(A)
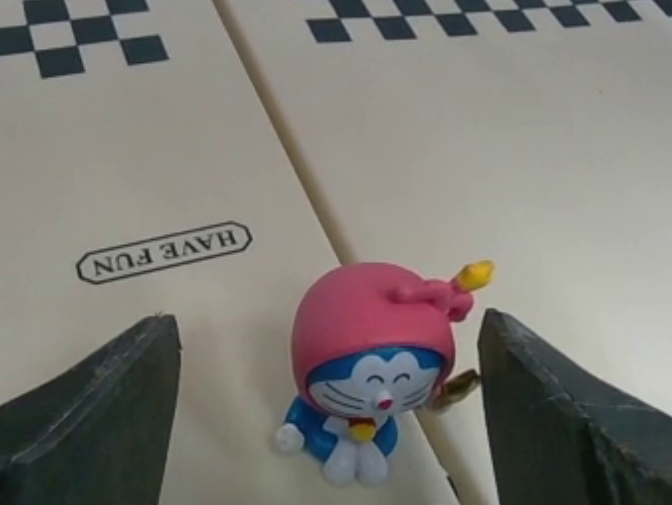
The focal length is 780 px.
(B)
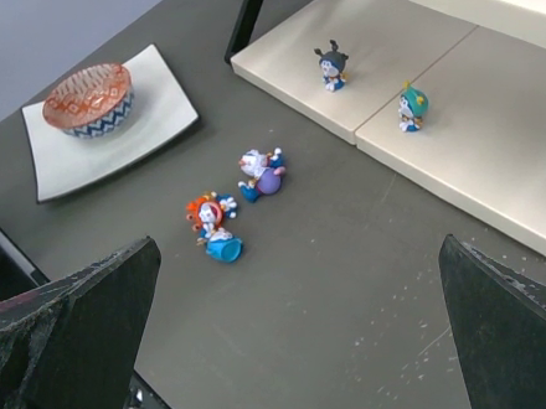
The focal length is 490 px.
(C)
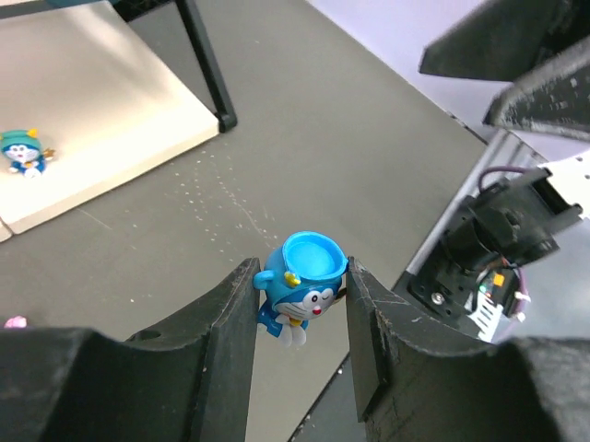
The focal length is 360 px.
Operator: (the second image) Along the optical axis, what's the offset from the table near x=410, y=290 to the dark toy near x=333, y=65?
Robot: ~11.0 cm.
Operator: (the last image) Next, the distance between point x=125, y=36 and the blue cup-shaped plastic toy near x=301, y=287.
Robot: ~47.1 cm.
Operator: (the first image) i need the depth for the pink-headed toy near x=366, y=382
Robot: ~13.1 cm.
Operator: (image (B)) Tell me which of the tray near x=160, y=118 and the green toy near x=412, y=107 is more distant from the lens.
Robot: The tray.
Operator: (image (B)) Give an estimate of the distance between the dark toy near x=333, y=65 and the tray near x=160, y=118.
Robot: ~23.7 cm.
